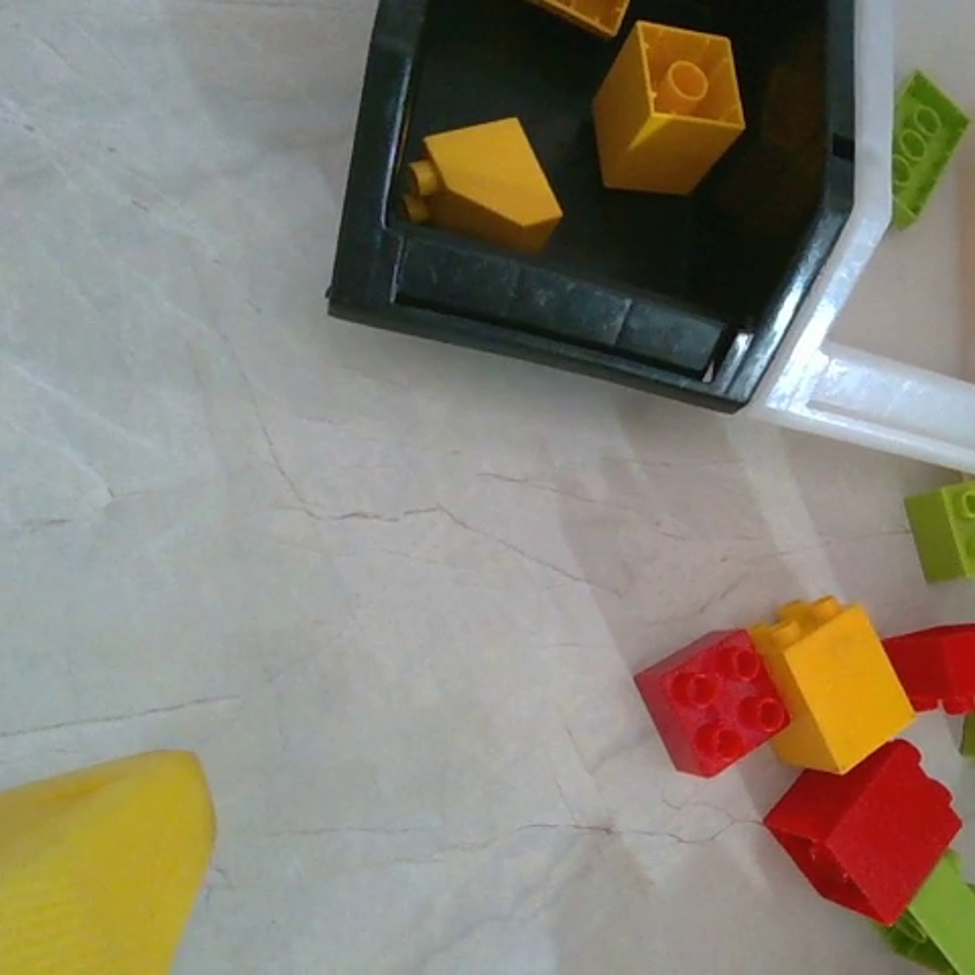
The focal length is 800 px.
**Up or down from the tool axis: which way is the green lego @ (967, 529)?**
down

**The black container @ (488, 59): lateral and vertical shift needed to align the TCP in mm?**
left: 37 millimetres; up: 85 millimetres

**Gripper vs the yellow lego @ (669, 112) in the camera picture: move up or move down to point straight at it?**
up

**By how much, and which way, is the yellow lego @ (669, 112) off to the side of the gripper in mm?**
right: 20 millimetres

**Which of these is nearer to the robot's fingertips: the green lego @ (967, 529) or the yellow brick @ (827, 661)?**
the yellow brick

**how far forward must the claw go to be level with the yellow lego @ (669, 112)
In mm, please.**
198 millimetres

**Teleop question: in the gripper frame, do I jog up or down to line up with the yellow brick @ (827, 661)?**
down

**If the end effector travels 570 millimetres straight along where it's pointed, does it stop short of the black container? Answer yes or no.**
no

